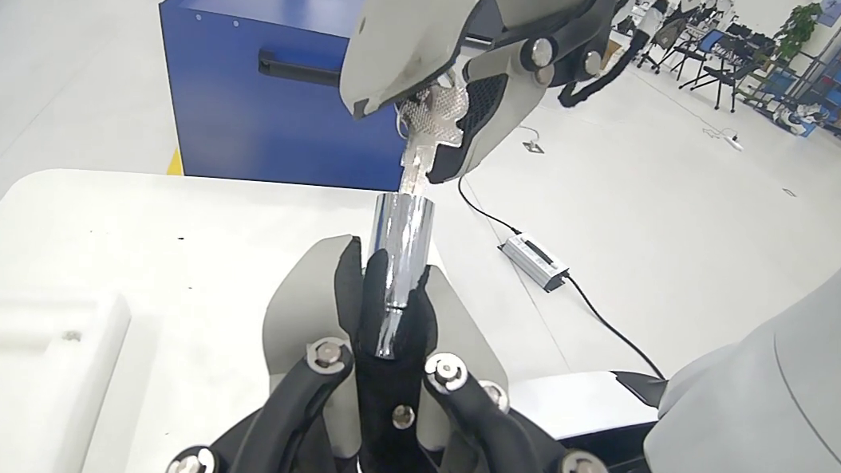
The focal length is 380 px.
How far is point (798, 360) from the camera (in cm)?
28.3
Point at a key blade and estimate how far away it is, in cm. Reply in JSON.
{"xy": [415, 170], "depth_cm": 11.8}
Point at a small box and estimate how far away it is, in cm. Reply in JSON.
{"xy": [539, 261], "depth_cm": 155.6}
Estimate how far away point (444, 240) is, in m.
1.638
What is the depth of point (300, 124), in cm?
62.8
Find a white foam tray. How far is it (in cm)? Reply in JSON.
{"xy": [5, 356], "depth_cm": 31.1}
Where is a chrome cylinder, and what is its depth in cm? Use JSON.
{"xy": [400, 264], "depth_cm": 11.2}
